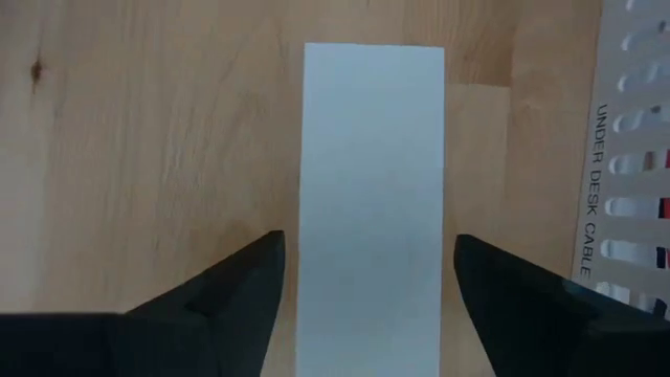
Depth of the flat white strip at x=371, y=200 from the viewer, in millimeters? 130 mm.
Between point x=484, y=238 and the flat white strip at x=371, y=200, how far is it, in millimeters? 46 mm.
Of point x=193, y=360 and point x=632, y=186, which lies nearer to the camera? Point x=193, y=360.
Find the distance between point x=193, y=360 and point x=344, y=182. I need it in millimeters. 85 mm.
